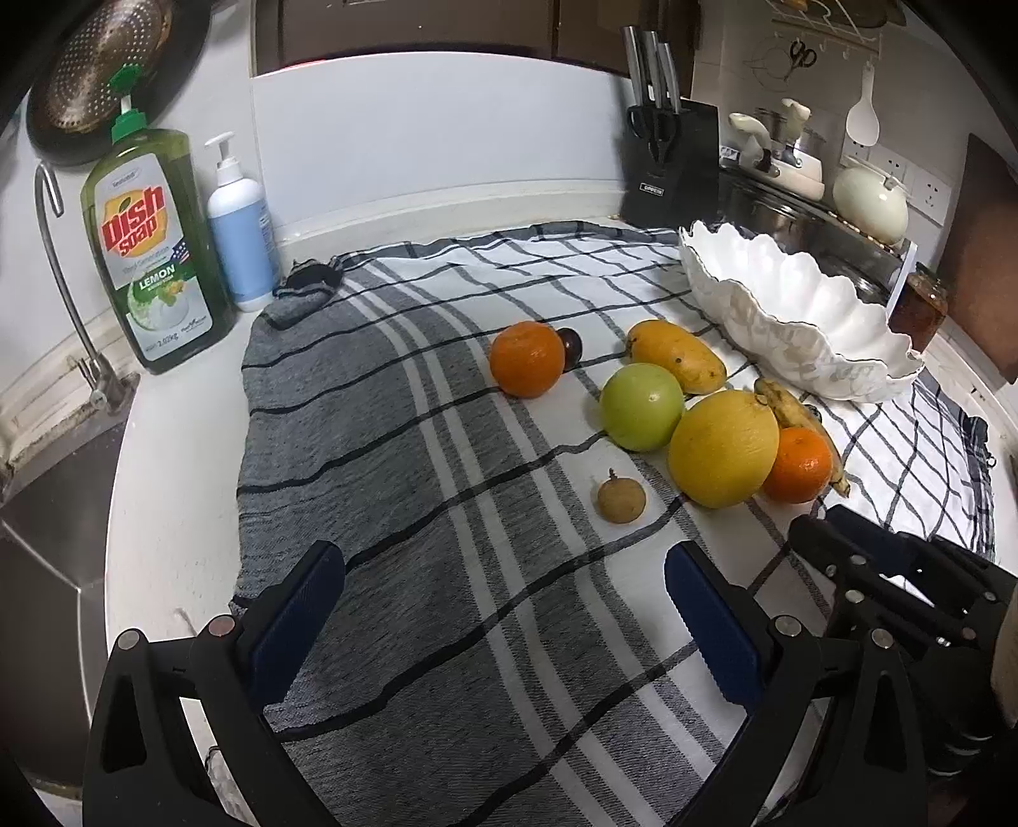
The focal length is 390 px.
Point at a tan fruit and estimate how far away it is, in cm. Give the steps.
Position in the image: (621, 500)
Opposite edges: (610, 523), (630, 477)
Span in pixels = sqrt((630 - 610)^2 + (523 - 477)^2) = 50 px
Real span ≈ 2.4 cm
Depth = focal length * real span / span in pixels = 390 * 2.4 / 50 = 18.7 cm
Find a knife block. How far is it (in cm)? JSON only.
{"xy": [672, 159], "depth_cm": 42.1}
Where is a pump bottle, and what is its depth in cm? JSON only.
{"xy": [239, 239], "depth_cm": 27.0}
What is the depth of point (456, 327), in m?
0.298
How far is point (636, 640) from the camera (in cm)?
14.3
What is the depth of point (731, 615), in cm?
6.8
